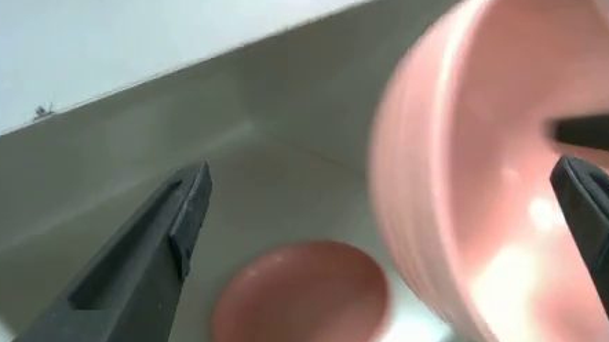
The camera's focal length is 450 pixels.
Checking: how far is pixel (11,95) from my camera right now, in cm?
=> 13.8 centimeters
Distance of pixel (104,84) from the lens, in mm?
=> 153 millimeters
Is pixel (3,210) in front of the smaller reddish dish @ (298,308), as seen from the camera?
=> No
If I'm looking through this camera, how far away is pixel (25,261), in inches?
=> 23.1 inches
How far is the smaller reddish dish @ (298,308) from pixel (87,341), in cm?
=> 36.8 centimeters
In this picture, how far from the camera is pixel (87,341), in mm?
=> 74 millimeters
